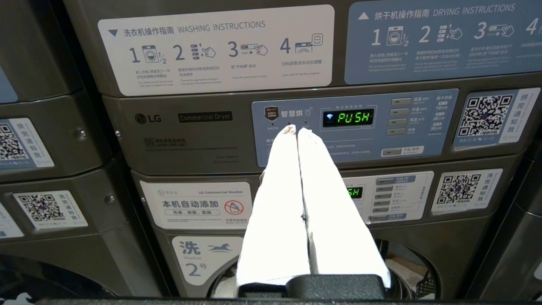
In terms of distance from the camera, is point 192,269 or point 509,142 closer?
point 509,142

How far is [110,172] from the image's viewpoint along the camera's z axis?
1.599 ft

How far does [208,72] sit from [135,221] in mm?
368

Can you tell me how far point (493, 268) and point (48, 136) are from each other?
876 mm

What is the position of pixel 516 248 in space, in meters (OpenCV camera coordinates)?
(0.482, 0.183, 0.540)

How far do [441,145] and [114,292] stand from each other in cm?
72.3

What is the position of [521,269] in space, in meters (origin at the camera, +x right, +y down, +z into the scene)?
(0.502, 0.229, 0.553)

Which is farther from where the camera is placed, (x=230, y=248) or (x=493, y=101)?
(x=230, y=248)

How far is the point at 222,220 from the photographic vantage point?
48.6cm

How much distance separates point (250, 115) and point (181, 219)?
0.239 metres

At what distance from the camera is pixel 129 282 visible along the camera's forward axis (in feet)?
1.997

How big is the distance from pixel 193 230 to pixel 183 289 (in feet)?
0.663

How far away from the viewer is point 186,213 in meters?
0.481

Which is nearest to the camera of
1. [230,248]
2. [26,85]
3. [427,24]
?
[427,24]

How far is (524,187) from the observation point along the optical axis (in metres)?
0.498

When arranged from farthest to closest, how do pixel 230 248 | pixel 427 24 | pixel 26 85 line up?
pixel 230 248 → pixel 26 85 → pixel 427 24

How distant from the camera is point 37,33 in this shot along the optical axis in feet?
1.190

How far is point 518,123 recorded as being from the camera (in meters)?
0.402

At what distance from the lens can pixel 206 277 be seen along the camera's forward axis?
0.574m

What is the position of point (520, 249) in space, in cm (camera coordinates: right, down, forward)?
(48.6, 18.3, 53.6)

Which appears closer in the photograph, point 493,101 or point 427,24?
point 427,24

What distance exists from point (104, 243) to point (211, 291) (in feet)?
0.801

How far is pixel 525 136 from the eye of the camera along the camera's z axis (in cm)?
41.4
